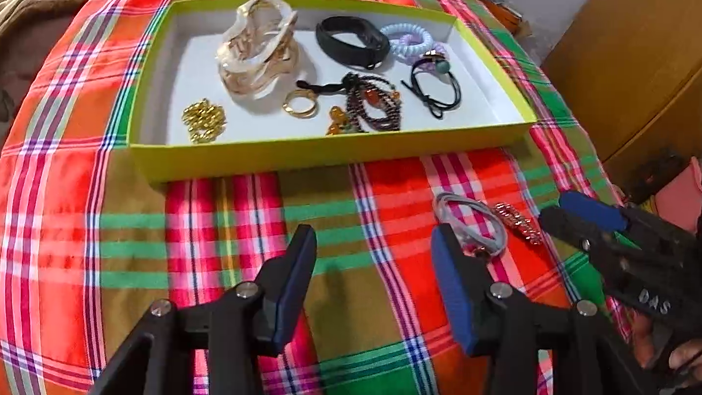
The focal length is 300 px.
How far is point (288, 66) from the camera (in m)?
0.20
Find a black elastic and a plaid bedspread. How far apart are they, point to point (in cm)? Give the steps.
Black elastic: at (375, 49), depth ≈ 22.9 cm
Plaid bedspread: at (369, 369), depth ≈ 11.8 cm
Difference across the image ≈ 18.5 cm
Depth difference = 22.9 − 11.8 = 11.1 cm
Straight-line distance = √(difference across the image² + depth difference²) = √(18.5² + 11.1²) = 21.6 cm
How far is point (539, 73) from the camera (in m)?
0.36
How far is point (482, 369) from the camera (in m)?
0.13
